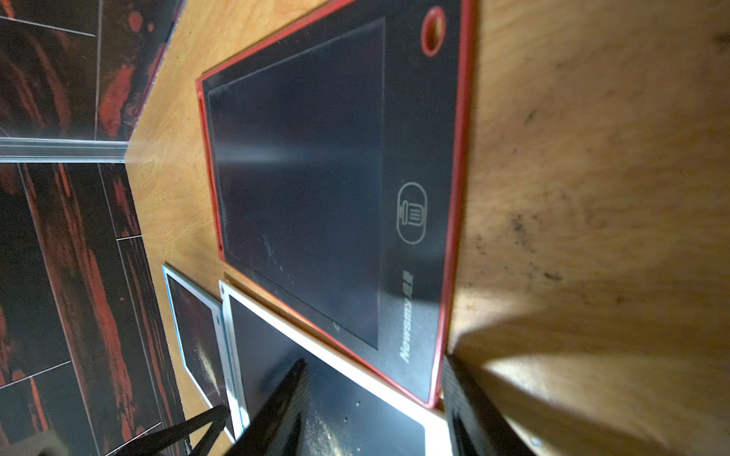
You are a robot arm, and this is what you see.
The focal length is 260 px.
Checking: how far is the surface at column 120, row 333 from my camera right now?

Estimated at 61.7 centimeters.

Tell me how far into the scene the surface at column 182, row 323 sits, measured from the camera.

I'd estimate 41.8 centimeters.

Estimate the camera's range to the surface at column 589, row 117.

Close to 6.0 centimeters.

closer to camera: the surface at column 229, row 204 or the surface at column 410, row 331?

It's the surface at column 410, row 331.

Let me know the depth of the surface at column 320, row 245.

Close to 13.3 centimeters.

Taking 20 centimeters as the threshold, is the surface at column 489, row 88 beyond it from the camera? Reply YES or NO.

NO

What's the distance between the surface at column 410, row 331 and the surface at column 320, row 245?

They're about 6.0 centimeters apart.

